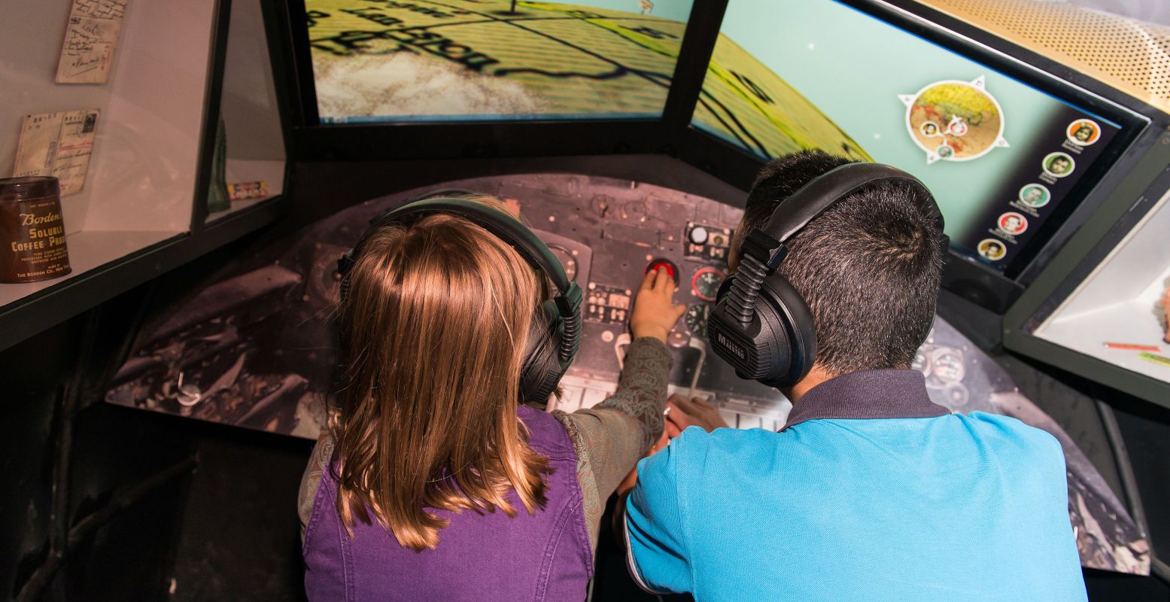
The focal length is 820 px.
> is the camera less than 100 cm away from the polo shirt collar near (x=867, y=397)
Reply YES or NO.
YES
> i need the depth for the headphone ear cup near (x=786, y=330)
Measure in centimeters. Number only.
65.0
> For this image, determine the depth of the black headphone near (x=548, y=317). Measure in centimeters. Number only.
70.8
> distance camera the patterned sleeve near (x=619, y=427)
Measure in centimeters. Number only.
79.5
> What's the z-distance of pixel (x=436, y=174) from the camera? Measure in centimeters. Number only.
108.3
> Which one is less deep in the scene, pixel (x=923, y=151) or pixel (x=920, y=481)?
pixel (x=920, y=481)
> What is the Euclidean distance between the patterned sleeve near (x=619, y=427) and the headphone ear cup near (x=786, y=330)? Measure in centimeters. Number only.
21.7
